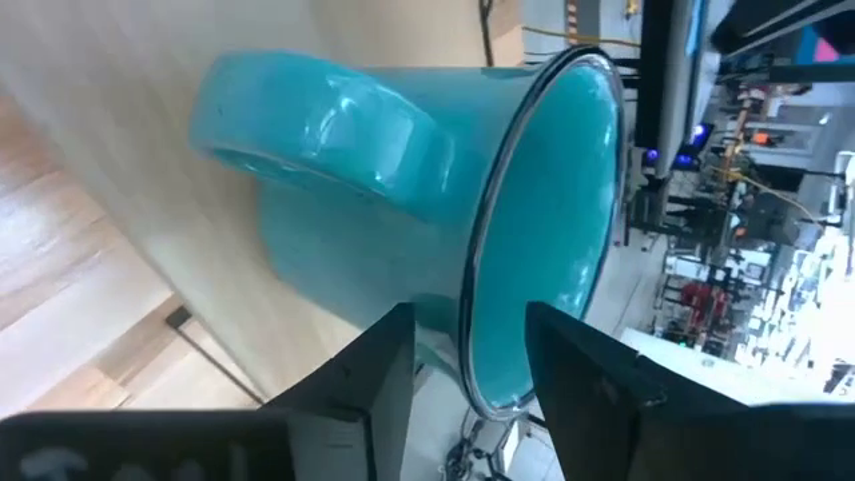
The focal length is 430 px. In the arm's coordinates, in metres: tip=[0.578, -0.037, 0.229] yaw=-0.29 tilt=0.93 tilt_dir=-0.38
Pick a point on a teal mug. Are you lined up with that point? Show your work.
Teal mug: pixel (437, 173)
Spot straight below the gripper: (351, 266)
Gap right in the picture ≈ -0.001 m
Gap up in the picture ≈ 0.035 m
Picture right, in the arm's axes = (cos(yaw), sin(yaw)) = (cos(-0.29), sin(-0.29)) = (0.958, -0.286)
Picture up, in the arm's axes = (-sin(yaw), cos(yaw)) = (0.286, 0.958)
Move = gap right · picture right + gap up · picture up = -0.001 · (0.958, -0.286) + 0.035 · (0.286, 0.958) = (0.009, 0.034) m
New position = tip + move = (0.578, -0.037) + (0.009, 0.034) = (0.587, -0.003) m
Length of the move = √(0.009² + 0.034²) = 0.035 m
Lined up (within 0.02 m)? 0.035 ≥ 0.02, so no
